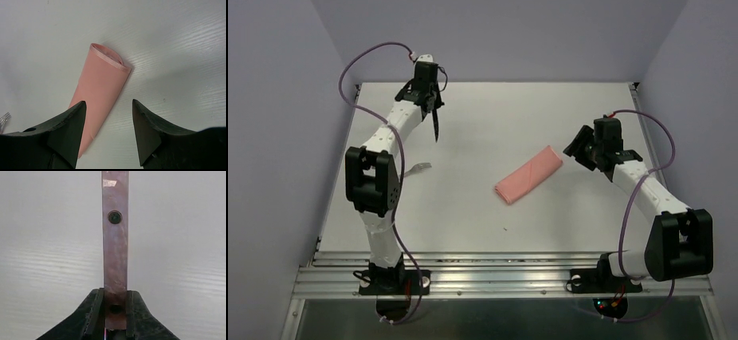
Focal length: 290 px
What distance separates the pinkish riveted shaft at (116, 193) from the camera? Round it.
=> 5 inches
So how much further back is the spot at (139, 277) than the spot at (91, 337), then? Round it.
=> 8 inches
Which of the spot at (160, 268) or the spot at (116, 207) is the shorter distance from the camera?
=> the spot at (116, 207)
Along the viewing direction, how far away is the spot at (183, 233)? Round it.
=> 12 inches
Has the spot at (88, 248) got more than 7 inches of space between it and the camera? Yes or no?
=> yes
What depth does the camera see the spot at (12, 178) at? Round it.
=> 12 inches
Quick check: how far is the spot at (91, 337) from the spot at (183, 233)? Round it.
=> 9 inches
